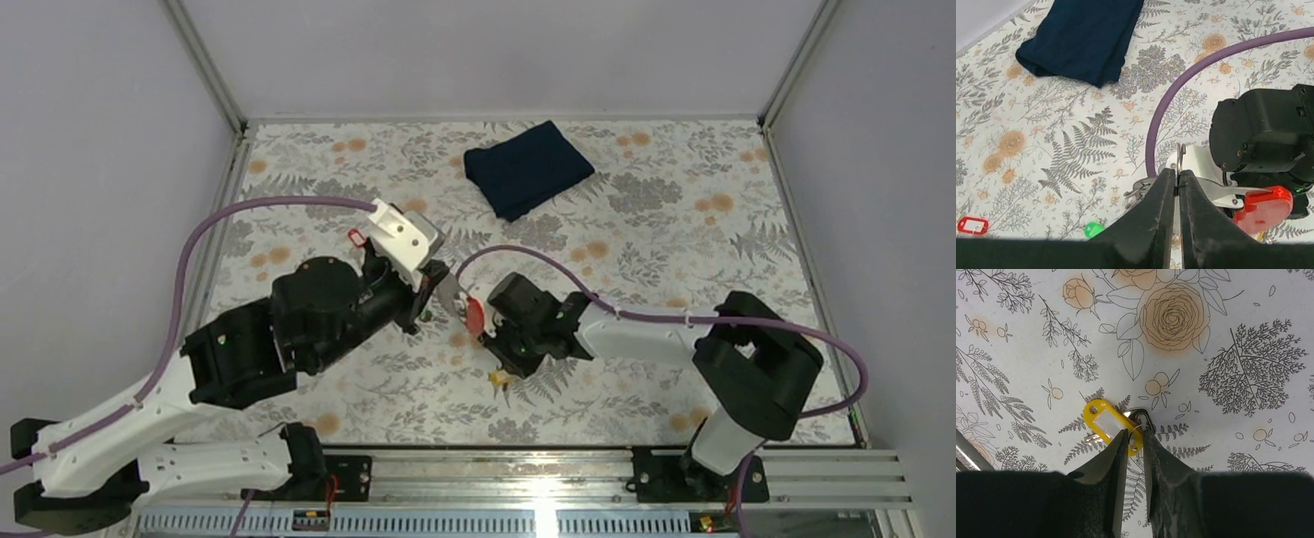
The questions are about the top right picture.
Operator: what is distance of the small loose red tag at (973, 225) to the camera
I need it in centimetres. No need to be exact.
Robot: ~54 cm
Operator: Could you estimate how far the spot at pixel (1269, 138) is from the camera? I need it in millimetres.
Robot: ~233 mm
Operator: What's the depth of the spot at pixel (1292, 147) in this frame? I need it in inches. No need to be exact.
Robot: ~10 in
